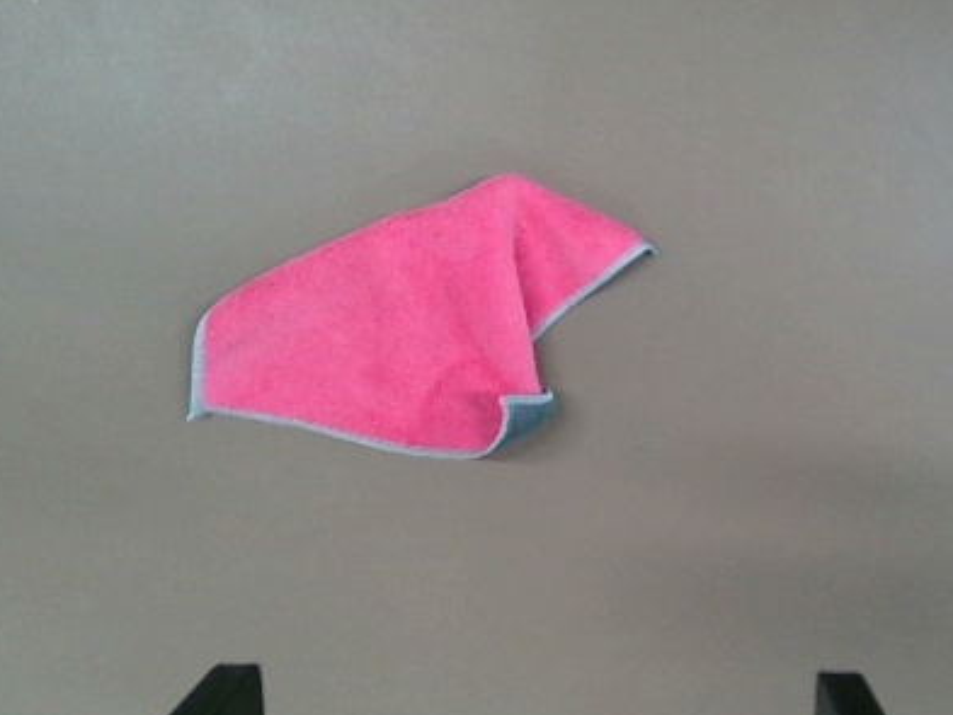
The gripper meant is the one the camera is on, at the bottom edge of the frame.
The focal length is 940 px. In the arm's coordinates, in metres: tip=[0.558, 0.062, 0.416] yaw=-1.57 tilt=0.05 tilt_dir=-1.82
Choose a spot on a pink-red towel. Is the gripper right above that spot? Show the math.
Pink-red towel: at (411, 335)
Where the gripper would land: (553, 358)
Gap right in the picture ~ -0.086 m
Gap up in the picture ~ 0.017 m
Picture right, in the arm's axes = (cos(yaw), sin(yaw)) = (cos(-1.57), sin(-1.57)) = (0.001, -1.000)
Picture up, in the arm's axes = (-sin(yaw), cos(yaw)) = (1.000, 0.001)
Move = gap right * picture right + gap up * picture up = -0.086 * (0.001, -1.000) + 0.017 * (1.000, 0.001) = (0.017, 0.086) m
New position = tip + move = (0.558, 0.062) + (0.017, 0.086) = (0.575, 0.148) m
Distance to move = sqrt(0.017**2 + 0.086**2) = 0.088 m
Lined up (within 0.02 m)? 0.088 >= 0.02, so no
